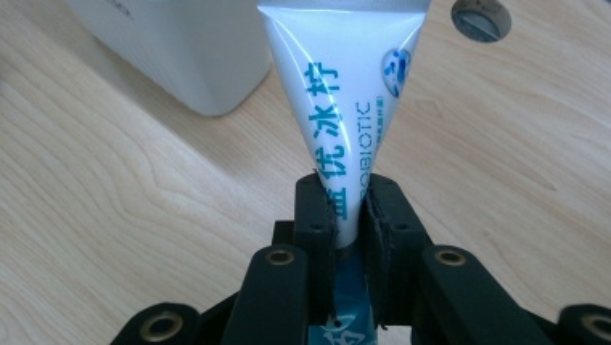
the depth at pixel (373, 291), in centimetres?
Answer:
8.5 centimetres
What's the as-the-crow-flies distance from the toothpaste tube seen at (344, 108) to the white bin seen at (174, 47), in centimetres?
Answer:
12.5 centimetres
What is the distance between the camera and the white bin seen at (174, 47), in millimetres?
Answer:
173 millimetres
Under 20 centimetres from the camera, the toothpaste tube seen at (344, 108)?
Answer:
yes
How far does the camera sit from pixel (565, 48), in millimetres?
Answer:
274 millimetres
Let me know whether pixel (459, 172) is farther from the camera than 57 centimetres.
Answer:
no
